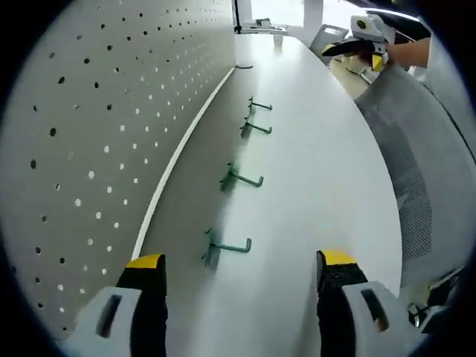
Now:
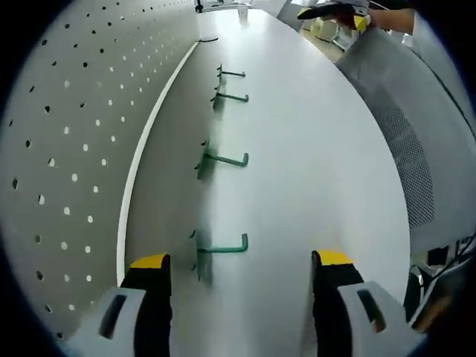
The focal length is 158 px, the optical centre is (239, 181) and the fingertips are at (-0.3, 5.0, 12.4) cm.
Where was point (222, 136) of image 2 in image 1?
[245, 159]
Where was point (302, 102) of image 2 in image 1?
[317, 137]
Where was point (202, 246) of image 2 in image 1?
[214, 241]
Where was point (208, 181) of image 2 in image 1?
[228, 194]
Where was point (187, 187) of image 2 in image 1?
[211, 195]
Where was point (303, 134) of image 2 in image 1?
[313, 166]
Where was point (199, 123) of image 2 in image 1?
[228, 146]
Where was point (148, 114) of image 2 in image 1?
[179, 139]
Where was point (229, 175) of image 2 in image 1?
[246, 191]
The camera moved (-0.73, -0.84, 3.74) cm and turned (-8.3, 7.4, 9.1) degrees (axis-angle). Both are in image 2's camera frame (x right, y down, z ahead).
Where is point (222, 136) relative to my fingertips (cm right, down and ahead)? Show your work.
Match in image 1: (245, 159)
Lens distortion: small
With the camera's turn undone = (245, 159) rotated by (8.3, -7.4, -9.1) degrees = (219, 136)
Disparity in x = 219 - 222 = -3 px, too small to triangulate
Depth by eye ~ 16.5 cm
Right of the camera ~ -1.9 cm
Down from the camera ~ -4.9 cm
Offset = (right, down, depth) - fingertips = (-1.9, -4.9, 16.5) - (-0.3, 5.0, 12.4) = (-1.6, -9.9, 4.1) cm
Would closing now pinch that exact spot? no
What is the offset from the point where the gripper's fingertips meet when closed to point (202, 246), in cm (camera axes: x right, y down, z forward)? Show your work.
Match in image 1: (214, 241)
Lens distortion: small
With the camera's turn undone = (214, 241) rotated by (8.3, -7.4, -9.1) degrees = (202, 222)
Disparity in y = 222 - 246 = -24 px
Pixels from centre = 222 - 181 = 41 px
Depth = (focal length * move down - pixels from centre * move ahead) / disparity = (158 * (-0.84) - 41 * 3.74) / (-24) = (-132.72 - 153.34) / (-24) = -286.06 / (-24) = 11.9 cm
Right of the camera ~ -3.1 cm
Down from the camera ~ 5.3 cm
Offset = (right, down, depth) - fingertips = (-3.1, 5.3, 11.9) - (-0.3, 5.0, 12.4) = (-2.8, 0.3, -0.5) cm
Would closing now pinch that exact spot? maybe
